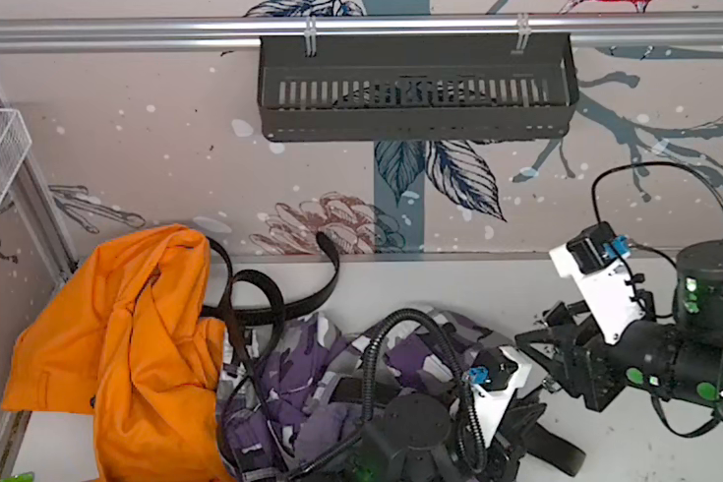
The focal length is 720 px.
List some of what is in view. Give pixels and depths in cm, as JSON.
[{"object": "black belt on purple garment", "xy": [501, 477], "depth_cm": 66.5}, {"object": "orange trousers", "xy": [132, 343], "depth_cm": 96.4}, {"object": "purple camouflage trousers", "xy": [294, 391], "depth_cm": 97.5}]
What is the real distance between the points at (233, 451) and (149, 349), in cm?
18.9
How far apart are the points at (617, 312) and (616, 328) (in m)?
0.013
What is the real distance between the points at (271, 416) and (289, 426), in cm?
3.4
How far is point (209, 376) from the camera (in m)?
1.023
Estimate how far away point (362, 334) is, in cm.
105.1
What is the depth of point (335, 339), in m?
1.033
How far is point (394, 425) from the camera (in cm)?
59.8
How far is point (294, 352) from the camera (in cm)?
101.7
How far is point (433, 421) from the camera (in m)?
0.597
